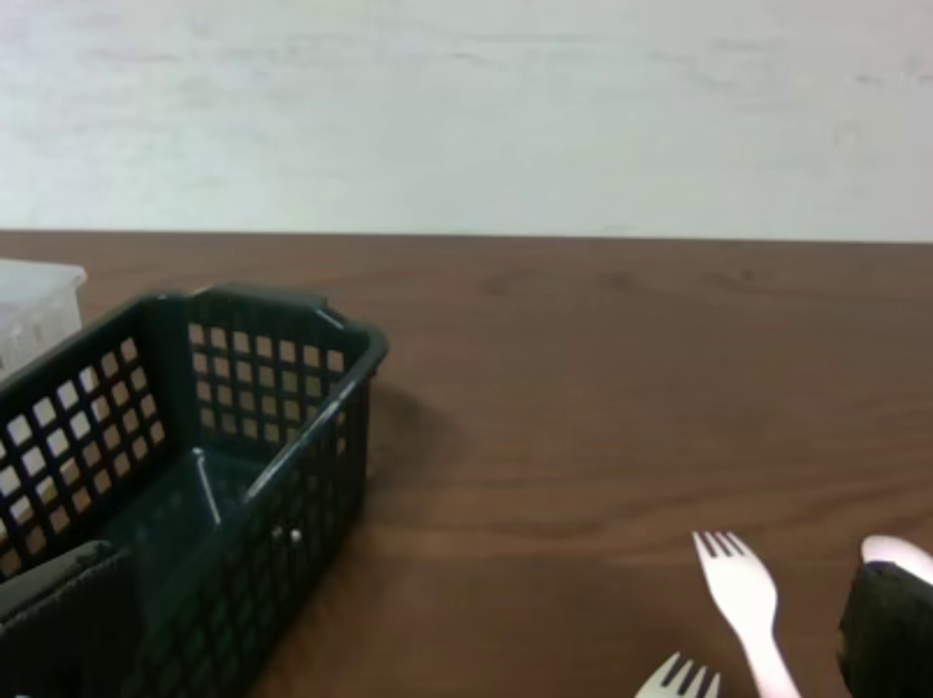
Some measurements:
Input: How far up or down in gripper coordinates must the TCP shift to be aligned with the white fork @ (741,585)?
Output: 148 millimeters down.
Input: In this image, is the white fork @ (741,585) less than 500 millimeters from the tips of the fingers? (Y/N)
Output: Y.
